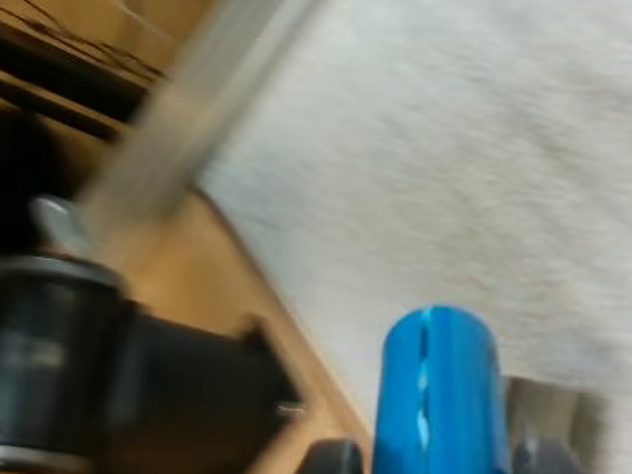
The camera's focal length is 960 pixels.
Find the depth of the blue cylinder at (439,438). about 111 mm
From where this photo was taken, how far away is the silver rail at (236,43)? about 640 mm
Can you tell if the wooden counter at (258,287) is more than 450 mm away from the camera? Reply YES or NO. YES
